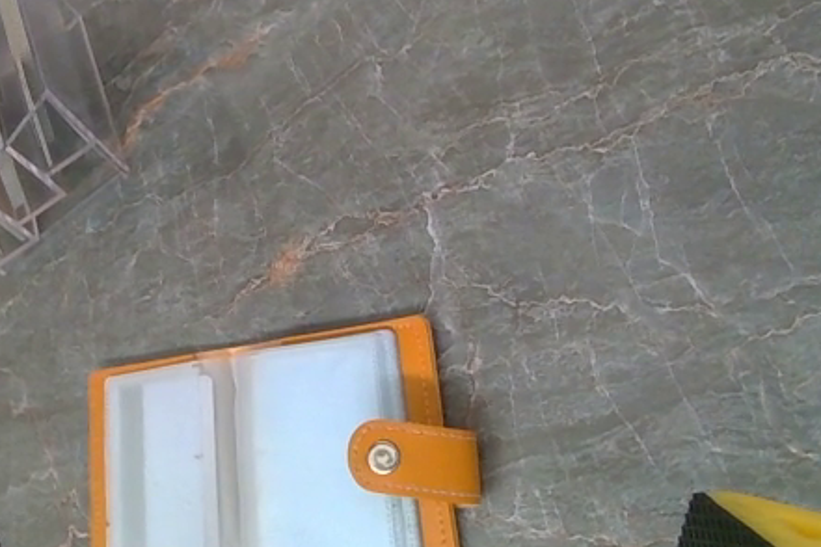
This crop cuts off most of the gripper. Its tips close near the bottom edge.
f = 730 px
The forward distance from the fingertips along the gripper's pointing direction to the whitish card seen at x=162, y=484 is 5.7 inches.
To grasp the whitish card seen at x=162, y=484, the jaws have to slide left.
Lining my fingers up with the card holder seen at x=414, y=371 takes a sideways move of 1.0 inches to the right.
In the pointing direction, the distance still to close between the jaws and the card holder seen at x=414, y=371 is 5.2 inches.
